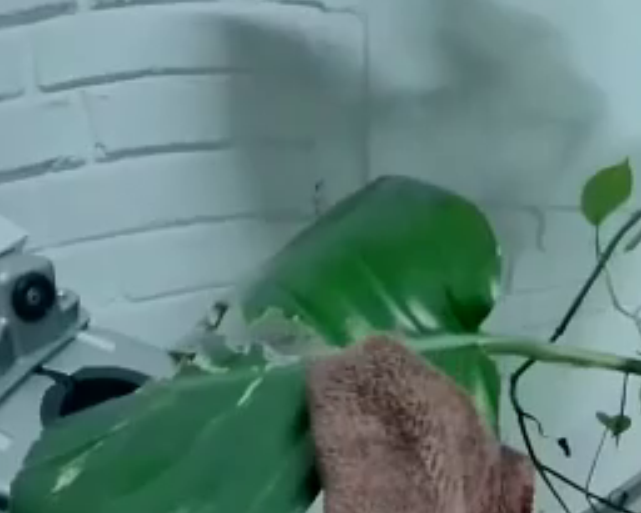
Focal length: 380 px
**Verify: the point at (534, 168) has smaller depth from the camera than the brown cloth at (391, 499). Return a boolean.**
false

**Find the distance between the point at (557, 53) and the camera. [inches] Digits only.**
16.0

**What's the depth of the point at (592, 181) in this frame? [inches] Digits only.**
16.1

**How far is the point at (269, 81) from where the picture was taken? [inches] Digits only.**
13.5

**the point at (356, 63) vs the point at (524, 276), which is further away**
point at (524, 276)

